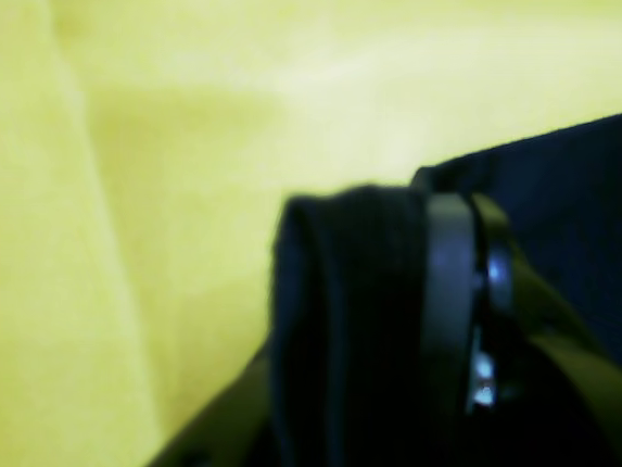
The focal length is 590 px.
For the point at (151, 241) versus the point at (504, 3), closer to the camera is the point at (151, 241).
The camera sees the point at (505, 68) at a depth of 5.8 inches.
Seen from the camera, the point at (185, 147) lies at a depth of 5.2 inches.
The camera is separated from the point at (154, 429) by 4.6 inches.
